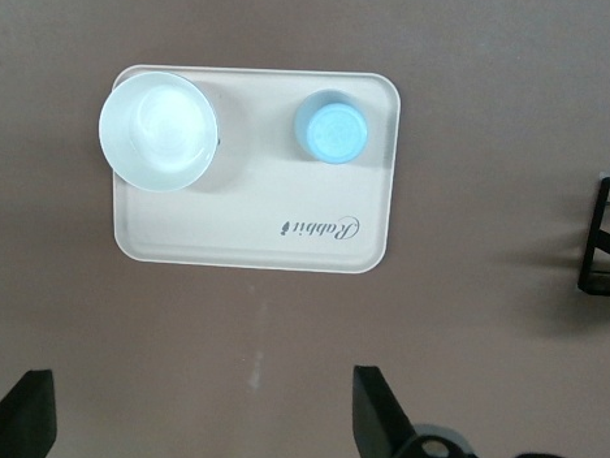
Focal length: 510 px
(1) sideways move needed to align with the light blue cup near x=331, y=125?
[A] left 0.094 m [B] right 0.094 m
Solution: [B] right 0.094 m
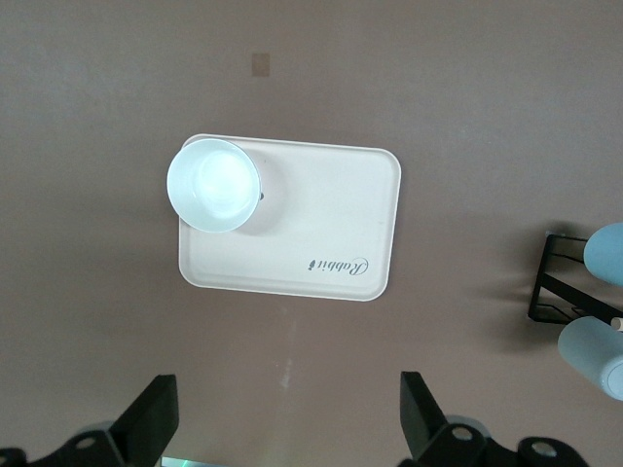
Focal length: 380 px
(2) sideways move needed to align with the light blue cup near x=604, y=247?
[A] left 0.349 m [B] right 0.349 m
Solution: [B] right 0.349 m
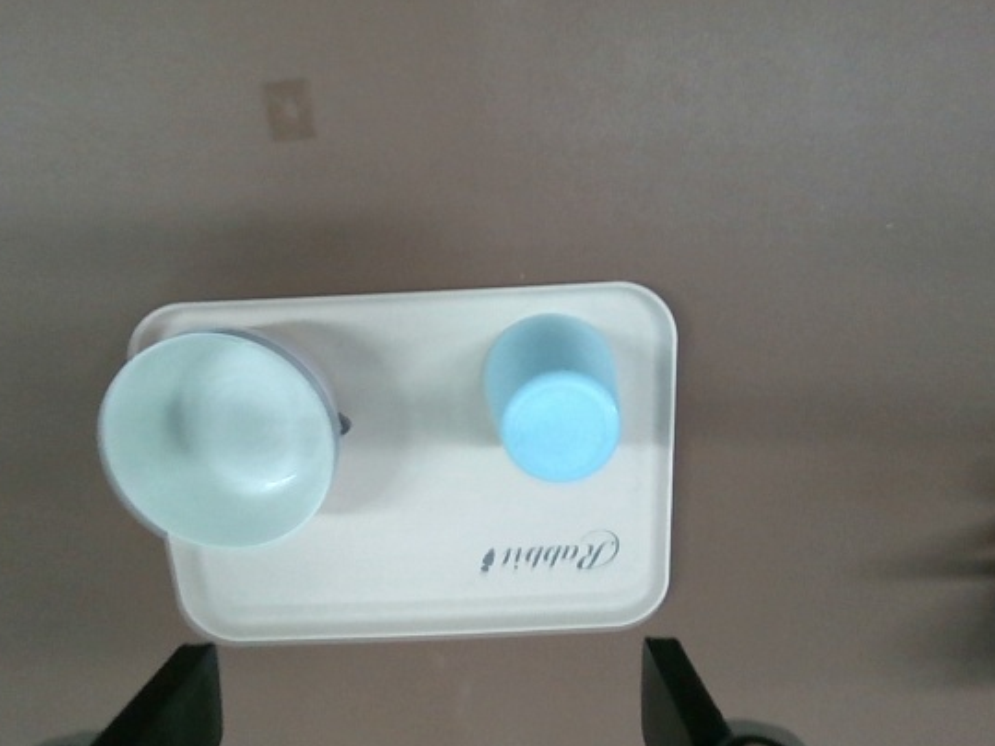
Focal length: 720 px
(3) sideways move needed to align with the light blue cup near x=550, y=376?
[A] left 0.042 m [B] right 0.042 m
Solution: [B] right 0.042 m
